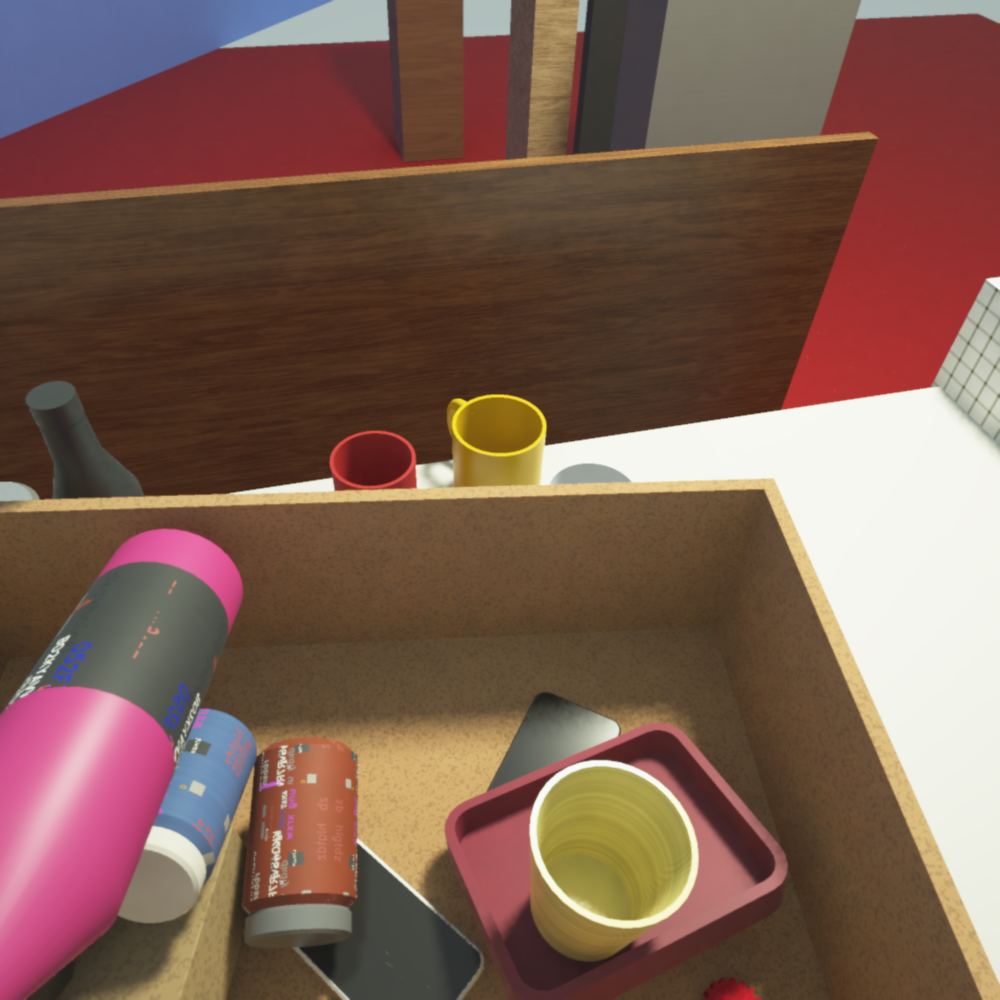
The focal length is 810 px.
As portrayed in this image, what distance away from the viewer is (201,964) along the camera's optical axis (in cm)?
45.0

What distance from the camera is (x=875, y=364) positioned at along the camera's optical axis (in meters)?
2.454

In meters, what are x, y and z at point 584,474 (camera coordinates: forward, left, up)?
(0.687, -0.071, 0.022)

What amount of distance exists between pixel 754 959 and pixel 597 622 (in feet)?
0.862

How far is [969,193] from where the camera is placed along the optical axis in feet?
10.861

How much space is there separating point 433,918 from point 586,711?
0.185 m

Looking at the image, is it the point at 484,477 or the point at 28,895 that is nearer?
the point at 28,895

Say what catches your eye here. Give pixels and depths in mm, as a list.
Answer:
- mug (498, 435): 805 mm

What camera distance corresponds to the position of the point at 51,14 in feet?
11.143

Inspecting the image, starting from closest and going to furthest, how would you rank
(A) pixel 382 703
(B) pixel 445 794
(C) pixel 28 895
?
(C) pixel 28 895 → (B) pixel 445 794 → (A) pixel 382 703

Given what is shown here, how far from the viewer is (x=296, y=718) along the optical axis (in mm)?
625

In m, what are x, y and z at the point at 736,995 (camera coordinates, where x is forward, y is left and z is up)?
(0.494, -0.144, -0.301)

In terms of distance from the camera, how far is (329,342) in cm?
102.3

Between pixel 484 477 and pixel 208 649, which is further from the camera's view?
pixel 484 477

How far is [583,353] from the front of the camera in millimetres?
1139

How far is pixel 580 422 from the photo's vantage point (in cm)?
123.2

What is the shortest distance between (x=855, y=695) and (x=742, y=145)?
759 millimetres

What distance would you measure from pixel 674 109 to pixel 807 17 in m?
0.279
